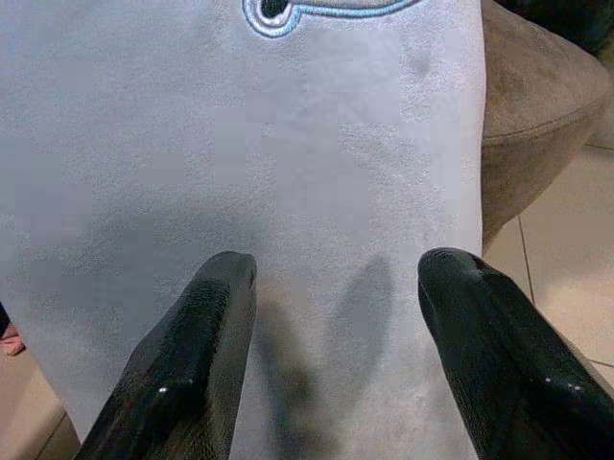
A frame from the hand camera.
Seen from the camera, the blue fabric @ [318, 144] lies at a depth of 13.3 centimeters.
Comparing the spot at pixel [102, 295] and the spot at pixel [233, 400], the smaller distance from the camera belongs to the spot at pixel [233, 400].
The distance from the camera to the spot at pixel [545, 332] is 6.4 centimeters.
